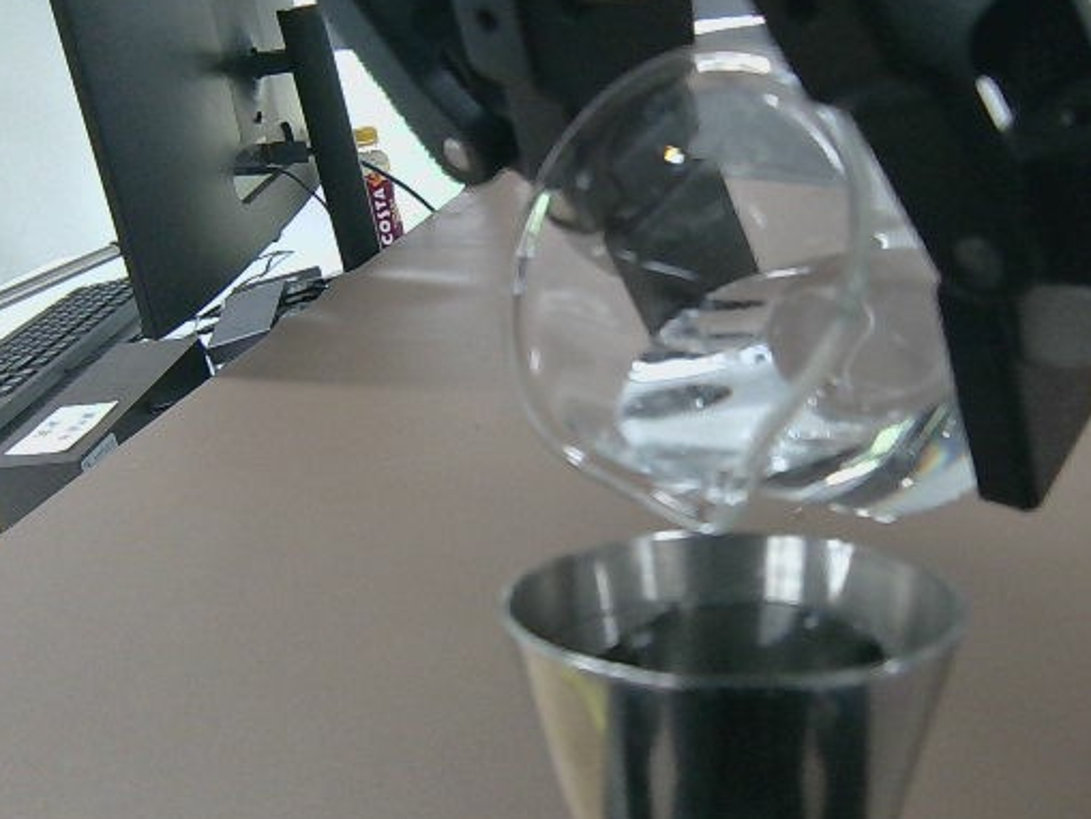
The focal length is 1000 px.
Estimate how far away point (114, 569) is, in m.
0.526
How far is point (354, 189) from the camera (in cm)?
95.7
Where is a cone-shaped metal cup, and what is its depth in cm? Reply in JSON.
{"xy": [738, 687], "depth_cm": 12.5}
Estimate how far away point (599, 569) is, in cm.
18.4
